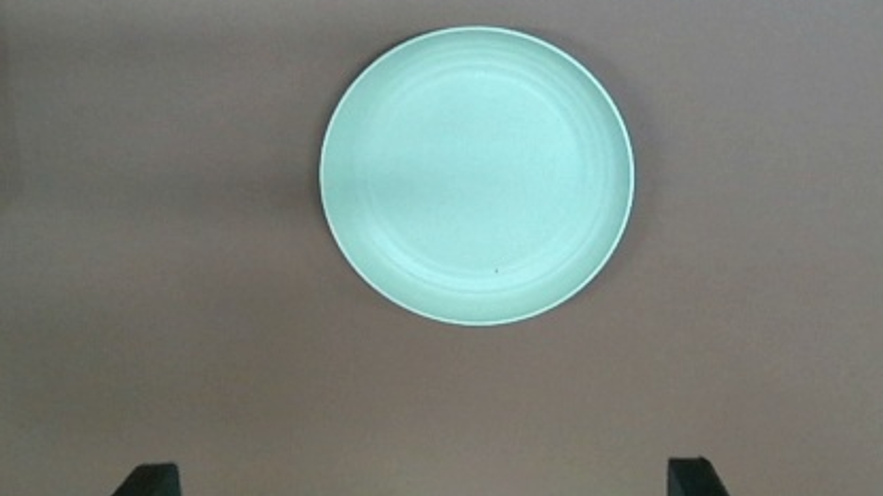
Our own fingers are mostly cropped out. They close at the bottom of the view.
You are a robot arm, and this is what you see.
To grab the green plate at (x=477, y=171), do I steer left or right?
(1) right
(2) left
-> (1) right
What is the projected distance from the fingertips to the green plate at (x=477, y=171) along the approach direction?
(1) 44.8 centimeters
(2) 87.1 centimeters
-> (1) 44.8 centimeters
